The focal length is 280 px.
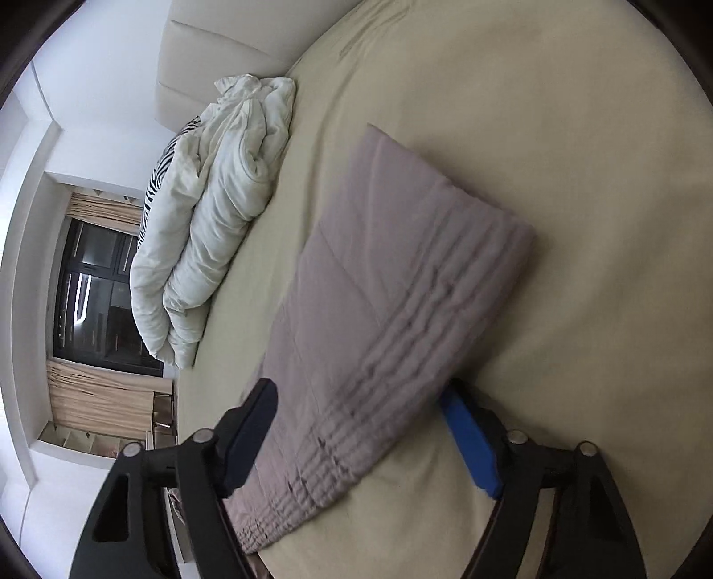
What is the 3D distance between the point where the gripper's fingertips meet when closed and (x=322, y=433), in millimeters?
39

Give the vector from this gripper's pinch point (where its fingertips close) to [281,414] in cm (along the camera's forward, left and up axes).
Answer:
(5.5, 5.7, -4.0)

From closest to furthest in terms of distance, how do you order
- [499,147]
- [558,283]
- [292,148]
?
[558,283] → [499,147] → [292,148]

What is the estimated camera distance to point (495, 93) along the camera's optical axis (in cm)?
9.7

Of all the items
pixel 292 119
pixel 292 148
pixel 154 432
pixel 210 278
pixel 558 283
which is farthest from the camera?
pixel 154 432

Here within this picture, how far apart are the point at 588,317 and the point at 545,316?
17 millimetres

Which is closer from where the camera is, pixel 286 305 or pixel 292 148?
pixel 286 305

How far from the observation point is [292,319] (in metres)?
0.181

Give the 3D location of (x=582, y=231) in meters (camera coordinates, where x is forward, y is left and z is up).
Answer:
(0.068, -0.077, 0.027)

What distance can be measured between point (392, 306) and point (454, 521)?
0.324 feet

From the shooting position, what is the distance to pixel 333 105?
0.852 feet

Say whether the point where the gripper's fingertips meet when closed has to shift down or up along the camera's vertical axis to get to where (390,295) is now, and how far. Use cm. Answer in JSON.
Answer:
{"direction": "up", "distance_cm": 4.2}

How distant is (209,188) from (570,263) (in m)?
0.484

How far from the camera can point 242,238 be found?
471mm

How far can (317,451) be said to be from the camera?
0.143 metres

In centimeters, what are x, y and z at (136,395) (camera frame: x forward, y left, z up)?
(217.8, 244.0, -94.6)

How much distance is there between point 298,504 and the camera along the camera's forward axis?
0.156 meters

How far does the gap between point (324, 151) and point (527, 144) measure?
20.9 centimetres

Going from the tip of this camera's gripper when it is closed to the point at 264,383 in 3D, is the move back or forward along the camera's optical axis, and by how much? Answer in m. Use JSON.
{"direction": "back", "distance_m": 0.026}

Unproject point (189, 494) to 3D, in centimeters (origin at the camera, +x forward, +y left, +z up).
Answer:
(4.7, 4.2, -4.6)

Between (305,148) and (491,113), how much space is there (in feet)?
0.849

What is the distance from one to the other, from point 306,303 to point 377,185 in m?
0.084

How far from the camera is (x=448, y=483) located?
0.094 m

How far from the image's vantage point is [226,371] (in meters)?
0.434

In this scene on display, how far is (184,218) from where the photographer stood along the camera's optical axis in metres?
0.430

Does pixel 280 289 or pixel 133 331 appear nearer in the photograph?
pixel 280 289

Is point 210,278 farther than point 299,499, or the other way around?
point 210,278
